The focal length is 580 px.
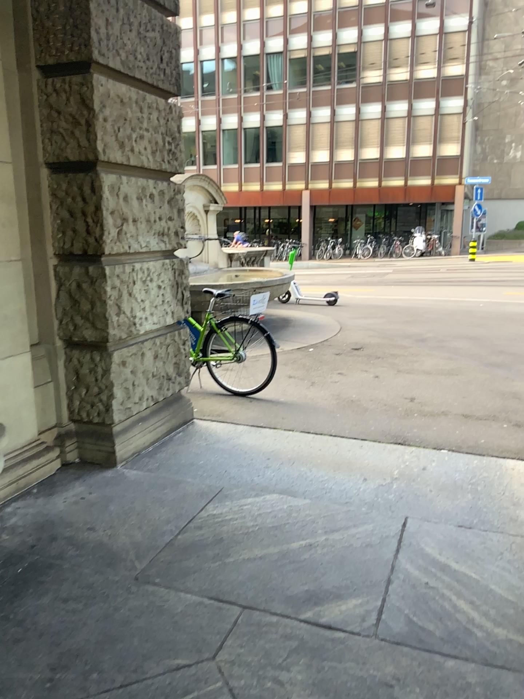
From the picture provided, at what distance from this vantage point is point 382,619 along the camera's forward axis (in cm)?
212

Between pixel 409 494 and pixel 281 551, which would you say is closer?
pixel 281 551

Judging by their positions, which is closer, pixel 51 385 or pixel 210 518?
pixel 210 518

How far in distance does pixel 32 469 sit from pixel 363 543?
1851 millimetres

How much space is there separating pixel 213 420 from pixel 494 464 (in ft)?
6.52

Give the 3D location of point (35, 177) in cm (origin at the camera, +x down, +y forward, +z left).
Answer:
(-92, 324, 126)

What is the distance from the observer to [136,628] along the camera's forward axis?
2.07m

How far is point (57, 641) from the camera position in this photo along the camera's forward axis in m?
2.01

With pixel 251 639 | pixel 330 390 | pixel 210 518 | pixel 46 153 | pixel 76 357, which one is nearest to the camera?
pixel 251 639

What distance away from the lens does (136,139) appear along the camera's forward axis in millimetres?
3477

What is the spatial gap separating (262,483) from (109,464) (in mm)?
962

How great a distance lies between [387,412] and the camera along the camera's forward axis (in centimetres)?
447

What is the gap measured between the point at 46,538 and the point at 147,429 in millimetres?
1216

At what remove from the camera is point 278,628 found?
2072mm

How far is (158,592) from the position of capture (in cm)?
227

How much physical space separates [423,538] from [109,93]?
9.38ft

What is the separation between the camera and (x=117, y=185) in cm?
338

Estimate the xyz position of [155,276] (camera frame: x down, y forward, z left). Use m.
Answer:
(-0.43, 3.77, 0.69)

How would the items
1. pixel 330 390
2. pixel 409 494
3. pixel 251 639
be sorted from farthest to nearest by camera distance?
pixel 330 390 → pixel 409 494 → pixel 251 639

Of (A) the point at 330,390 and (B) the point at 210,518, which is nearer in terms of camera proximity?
(B) the point at 210,518

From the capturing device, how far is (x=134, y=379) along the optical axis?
12.1 ft

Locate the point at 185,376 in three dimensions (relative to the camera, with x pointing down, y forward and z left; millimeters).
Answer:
(252, 4168, 543)

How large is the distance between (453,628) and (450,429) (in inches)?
86.7
